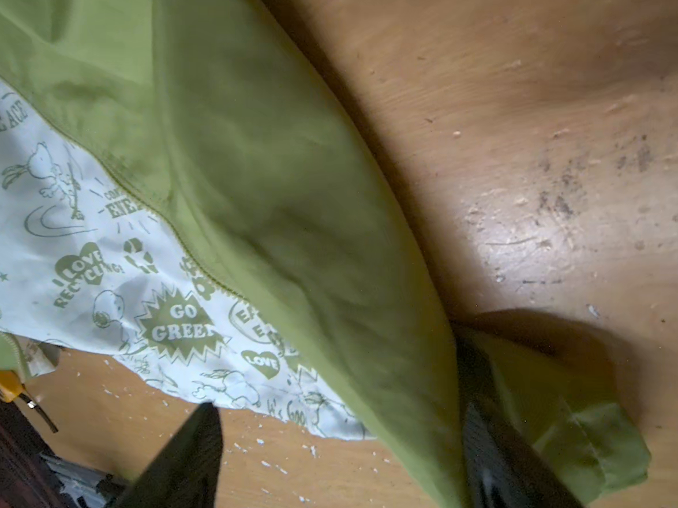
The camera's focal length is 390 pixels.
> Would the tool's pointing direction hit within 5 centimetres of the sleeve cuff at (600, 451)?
No.
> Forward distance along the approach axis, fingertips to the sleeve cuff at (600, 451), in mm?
24 millimetres or so.
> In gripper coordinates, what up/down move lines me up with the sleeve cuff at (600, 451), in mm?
It's 51 millimetres down.
